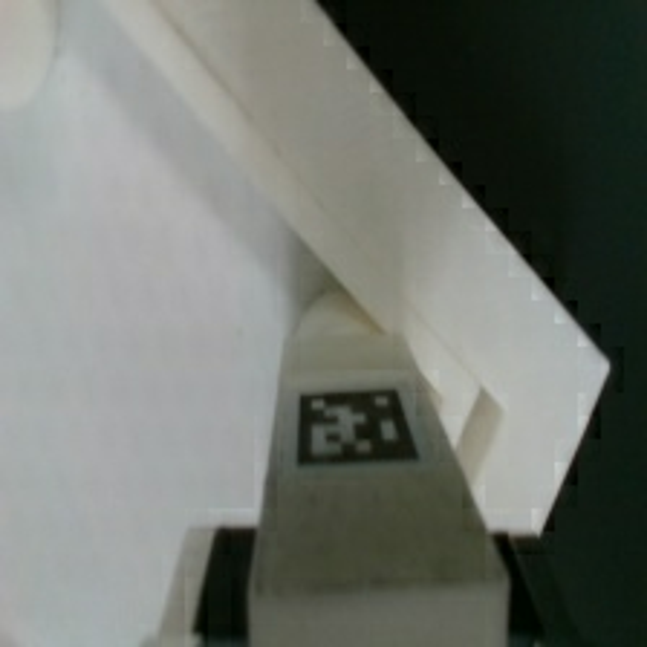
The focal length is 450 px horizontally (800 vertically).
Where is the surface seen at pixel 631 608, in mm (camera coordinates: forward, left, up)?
(156, -104, -56)

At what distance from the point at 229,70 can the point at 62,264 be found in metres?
0.068

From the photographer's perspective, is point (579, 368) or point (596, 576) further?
point (596, 576)

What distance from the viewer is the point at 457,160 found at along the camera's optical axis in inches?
5.32

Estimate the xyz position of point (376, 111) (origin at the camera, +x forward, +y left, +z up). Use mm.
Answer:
(106, -11, 27)

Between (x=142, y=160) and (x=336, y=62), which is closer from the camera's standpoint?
(x=336, y=62)

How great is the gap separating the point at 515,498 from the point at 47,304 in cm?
13.8

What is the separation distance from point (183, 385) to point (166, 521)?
27 mm

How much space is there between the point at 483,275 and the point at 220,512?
0.296 feet

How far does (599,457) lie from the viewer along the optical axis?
14.8 cm

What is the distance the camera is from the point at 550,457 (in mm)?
120

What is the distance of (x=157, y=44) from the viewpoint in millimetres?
104

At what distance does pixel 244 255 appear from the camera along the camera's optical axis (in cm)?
13.5

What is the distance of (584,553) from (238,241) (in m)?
0.127

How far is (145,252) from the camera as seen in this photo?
135mm

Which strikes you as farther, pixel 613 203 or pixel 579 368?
pixel 613 203

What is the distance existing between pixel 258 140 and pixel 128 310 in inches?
2.28

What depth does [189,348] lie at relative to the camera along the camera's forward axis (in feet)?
0.456

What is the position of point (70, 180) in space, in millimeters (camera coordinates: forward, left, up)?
(132, 74, 22)

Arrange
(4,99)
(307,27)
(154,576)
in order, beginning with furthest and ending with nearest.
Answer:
(154,576) > (4,99) > (307,27)

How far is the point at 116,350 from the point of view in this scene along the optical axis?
13.9 centimetres

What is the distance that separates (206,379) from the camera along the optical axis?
14.0cm

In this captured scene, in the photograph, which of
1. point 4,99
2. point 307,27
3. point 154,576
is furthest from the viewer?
point 154,576
